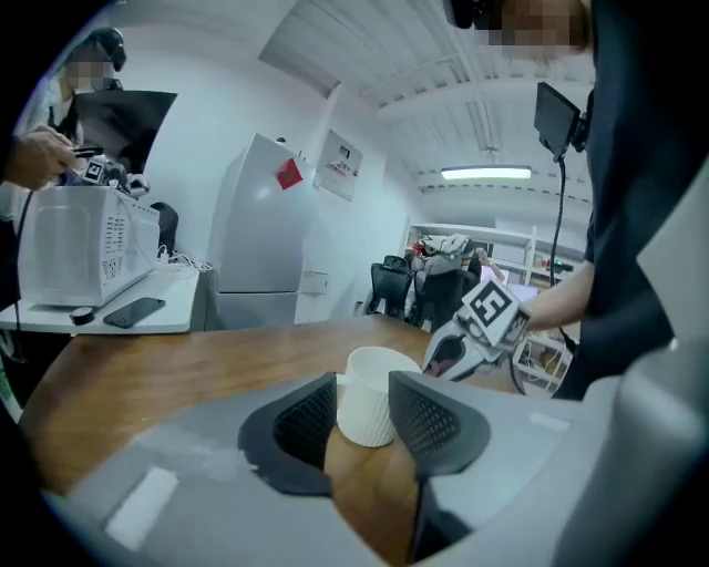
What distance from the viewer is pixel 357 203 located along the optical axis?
1.693 m

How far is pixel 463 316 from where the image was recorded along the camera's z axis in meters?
0.229

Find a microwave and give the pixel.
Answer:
(78, 244)

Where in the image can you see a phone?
(132, 312)

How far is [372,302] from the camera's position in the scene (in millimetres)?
1939

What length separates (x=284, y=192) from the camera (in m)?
0.840

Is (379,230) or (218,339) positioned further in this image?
(379,230)

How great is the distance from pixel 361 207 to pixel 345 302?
1105mm

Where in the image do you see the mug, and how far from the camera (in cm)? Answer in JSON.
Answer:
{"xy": [377, 393], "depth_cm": 13.9}

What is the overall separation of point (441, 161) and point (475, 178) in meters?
0.690

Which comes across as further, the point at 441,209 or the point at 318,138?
the point at 441,209

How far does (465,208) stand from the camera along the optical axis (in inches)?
99.88

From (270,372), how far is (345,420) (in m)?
0.161

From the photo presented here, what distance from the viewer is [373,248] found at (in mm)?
2103

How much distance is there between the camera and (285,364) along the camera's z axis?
28.3 centimetres

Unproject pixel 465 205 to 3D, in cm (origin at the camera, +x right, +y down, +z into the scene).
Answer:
(189.1, -144.4, 248.0)

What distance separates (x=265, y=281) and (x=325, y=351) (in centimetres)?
74.0

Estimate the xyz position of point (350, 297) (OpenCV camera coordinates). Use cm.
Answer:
(-9.0, 12.1, 199.0)

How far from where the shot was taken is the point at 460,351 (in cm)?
26.1

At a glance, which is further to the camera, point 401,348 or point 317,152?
point 317,152
